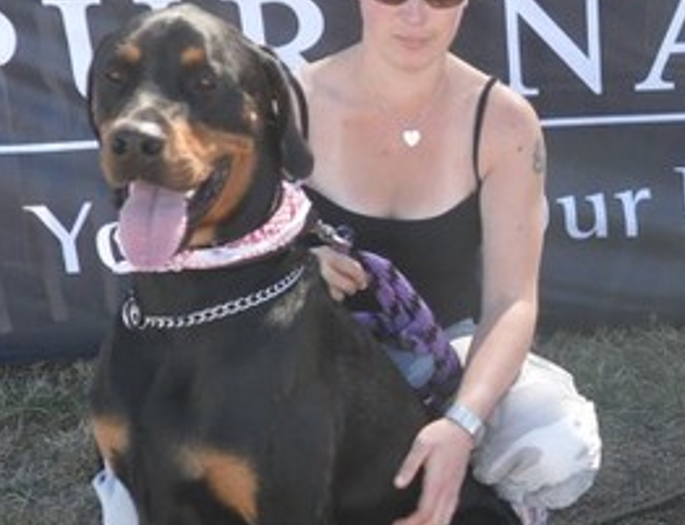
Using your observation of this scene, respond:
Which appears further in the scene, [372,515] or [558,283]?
[558,283]

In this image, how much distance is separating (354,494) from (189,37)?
82 centimetres

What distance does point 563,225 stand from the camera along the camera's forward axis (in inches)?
163

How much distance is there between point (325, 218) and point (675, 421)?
137cm

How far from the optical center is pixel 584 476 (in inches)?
114

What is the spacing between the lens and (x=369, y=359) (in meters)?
2.62

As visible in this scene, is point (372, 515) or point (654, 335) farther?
point (654, 335)

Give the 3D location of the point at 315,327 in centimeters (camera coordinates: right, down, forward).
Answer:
(-4, 11, 249)

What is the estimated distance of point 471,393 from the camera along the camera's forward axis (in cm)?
269

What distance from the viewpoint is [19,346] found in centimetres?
425

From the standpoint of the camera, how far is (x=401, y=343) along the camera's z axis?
9.38 ft

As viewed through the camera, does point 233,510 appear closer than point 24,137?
Yes

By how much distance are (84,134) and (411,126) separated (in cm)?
138

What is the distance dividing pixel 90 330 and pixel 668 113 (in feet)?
5.60

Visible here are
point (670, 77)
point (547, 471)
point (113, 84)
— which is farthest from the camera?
point (670, 77)

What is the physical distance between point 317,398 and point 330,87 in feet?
2.58

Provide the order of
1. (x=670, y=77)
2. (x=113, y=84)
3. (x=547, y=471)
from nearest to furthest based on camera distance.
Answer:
(x=113, y=84) < (x=547, y=471) < (x=670, y=77)

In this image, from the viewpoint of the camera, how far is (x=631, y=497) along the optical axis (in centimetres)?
357

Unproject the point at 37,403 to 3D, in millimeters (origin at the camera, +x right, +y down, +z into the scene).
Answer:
(-826, 387, 4166)

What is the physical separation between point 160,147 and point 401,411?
0.72m

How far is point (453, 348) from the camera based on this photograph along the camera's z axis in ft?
9.66

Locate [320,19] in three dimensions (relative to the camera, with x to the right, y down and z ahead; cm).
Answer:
(-5, -63, 392)

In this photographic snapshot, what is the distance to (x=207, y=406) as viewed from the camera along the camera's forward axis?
2.39 meters
